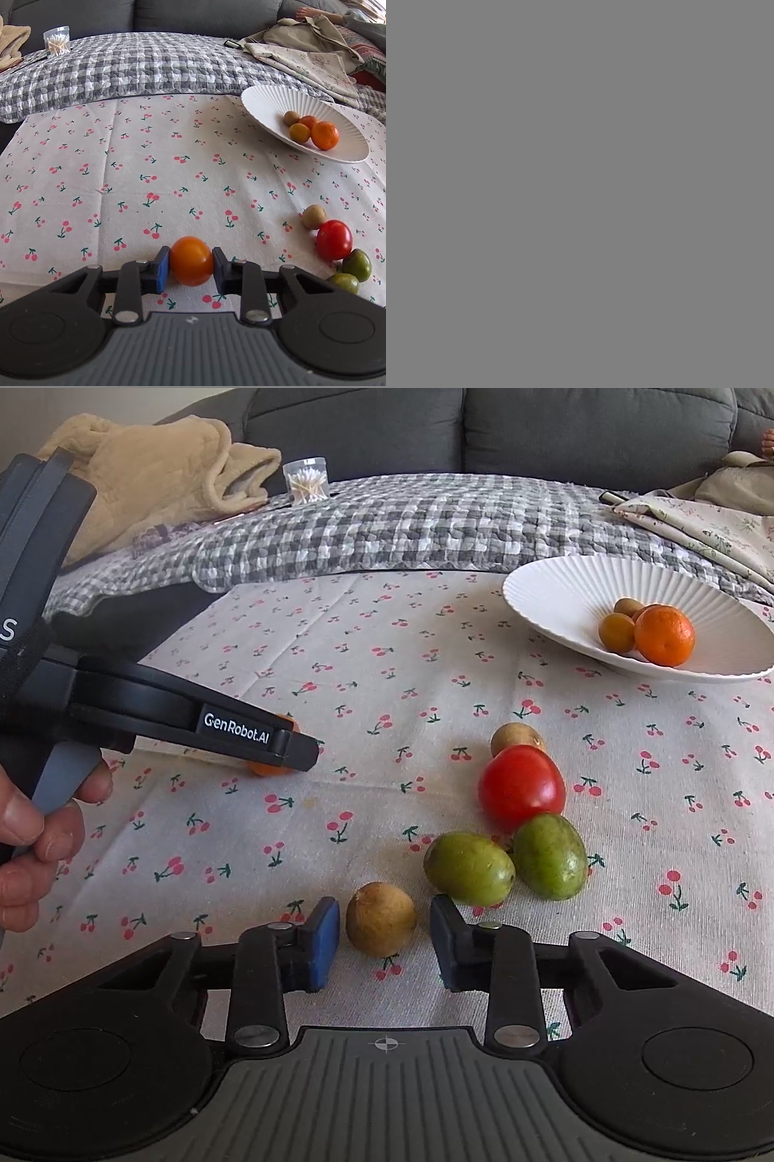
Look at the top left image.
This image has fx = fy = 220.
Prompt: Please verify whether the lens is less than 7 inches from pixel x=71, y=118. True or false?
Response: false

Prompt: Give me the depth of pixel x=225, y=351. (in inches) Just the number.
Response: 1.8

Prompt: Seen from the camera, which is farther off, the small round orange tomato at x=192, y=261 or pixel x=206, y=55?
Response: pixel x=206, y=55

Prompt: Give me the depth of pixel x=8, y=164. (in inches) Just the number.
Response: 8.9

Prompt: I'd like the distance from the camera to the cherry-print cloth at x=135, y=178. (in inches) Just the number.
Response: 8.9

Prompt: Estimate how far from the lens pixel x=87, y=29 is. (in inches) Just the number.
Response: 23.4

